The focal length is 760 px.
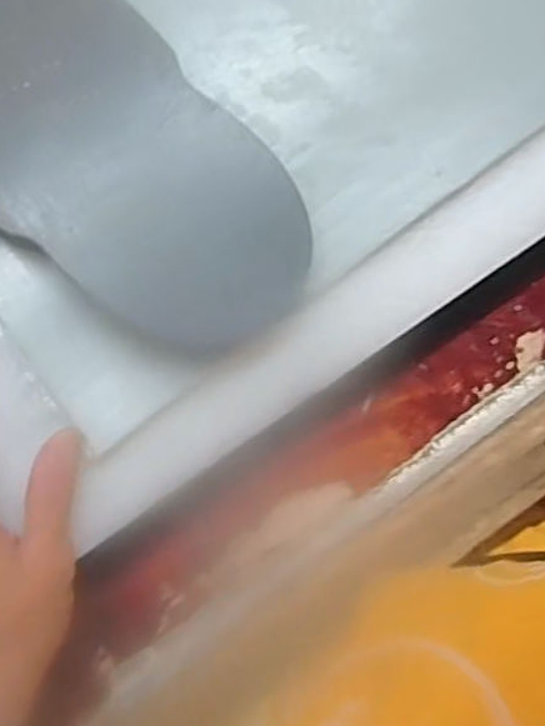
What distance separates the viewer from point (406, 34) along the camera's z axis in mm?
348

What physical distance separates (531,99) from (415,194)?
2.91 inches

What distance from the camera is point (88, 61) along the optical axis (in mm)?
298

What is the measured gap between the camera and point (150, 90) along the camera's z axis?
0.30m

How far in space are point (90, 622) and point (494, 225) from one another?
257 millimetres

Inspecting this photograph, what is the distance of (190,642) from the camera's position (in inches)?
13.98

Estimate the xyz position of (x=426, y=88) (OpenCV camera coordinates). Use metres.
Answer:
(0.070, -0.127, 0.347)

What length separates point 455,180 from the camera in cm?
34.1

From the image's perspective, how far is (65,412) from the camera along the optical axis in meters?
0.31

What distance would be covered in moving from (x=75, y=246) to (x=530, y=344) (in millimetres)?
231

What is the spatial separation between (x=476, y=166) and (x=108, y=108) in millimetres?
164

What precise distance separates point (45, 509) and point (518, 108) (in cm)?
27.0

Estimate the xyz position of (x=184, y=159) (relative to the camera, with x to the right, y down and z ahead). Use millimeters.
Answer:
(-37, -84, 302)

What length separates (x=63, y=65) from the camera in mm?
295

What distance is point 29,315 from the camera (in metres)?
0.31

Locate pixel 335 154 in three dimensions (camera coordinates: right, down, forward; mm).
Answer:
(27, -93, 332)

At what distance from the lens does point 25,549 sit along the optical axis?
0.934 feet

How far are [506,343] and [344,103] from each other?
0.15 metres
